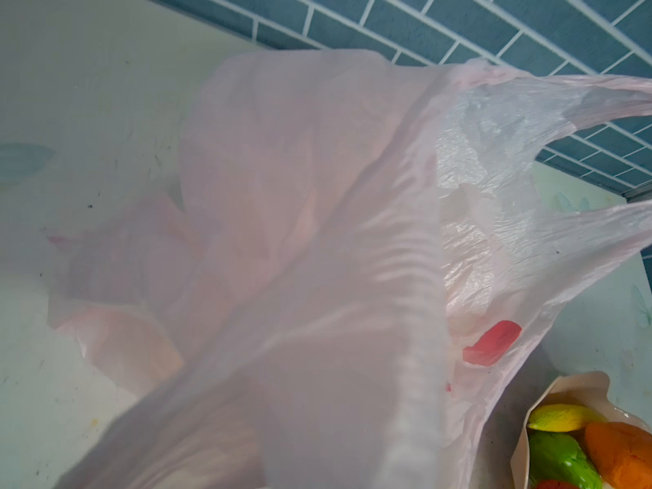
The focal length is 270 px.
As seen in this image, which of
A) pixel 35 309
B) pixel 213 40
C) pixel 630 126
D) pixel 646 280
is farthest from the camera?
pixel 646 280

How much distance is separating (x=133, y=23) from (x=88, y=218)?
212 millimetres

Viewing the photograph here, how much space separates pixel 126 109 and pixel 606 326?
2.582 ft

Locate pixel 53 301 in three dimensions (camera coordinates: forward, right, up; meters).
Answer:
(0.223, -0.215, -0.042)

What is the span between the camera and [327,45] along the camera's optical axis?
391 millimetres

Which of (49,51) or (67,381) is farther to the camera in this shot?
(49,51)

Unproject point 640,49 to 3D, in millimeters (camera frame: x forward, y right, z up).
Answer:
(377, 426, 246)

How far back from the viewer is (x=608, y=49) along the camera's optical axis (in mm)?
379

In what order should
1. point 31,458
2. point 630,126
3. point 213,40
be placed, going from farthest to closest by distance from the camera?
point 630,126
point 213,40
point 31,458

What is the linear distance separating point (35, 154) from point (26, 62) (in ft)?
0.287

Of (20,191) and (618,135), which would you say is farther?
(618,135)

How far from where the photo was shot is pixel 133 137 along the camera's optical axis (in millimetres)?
283

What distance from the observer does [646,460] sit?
0.242m

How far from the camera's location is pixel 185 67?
32.6 cm

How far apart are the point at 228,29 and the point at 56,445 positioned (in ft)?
1.422

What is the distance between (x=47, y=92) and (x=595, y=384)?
67.8 cm

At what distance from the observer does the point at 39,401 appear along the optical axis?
0.201m

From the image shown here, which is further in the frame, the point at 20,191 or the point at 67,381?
the point at 20,191

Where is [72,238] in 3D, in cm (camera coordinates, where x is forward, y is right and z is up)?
(24.0, -21.2, 0.4)

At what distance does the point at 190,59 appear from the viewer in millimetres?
331

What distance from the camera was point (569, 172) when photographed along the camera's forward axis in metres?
0.608

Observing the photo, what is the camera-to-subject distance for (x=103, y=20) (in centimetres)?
31.0

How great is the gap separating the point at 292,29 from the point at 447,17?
19.4 cm
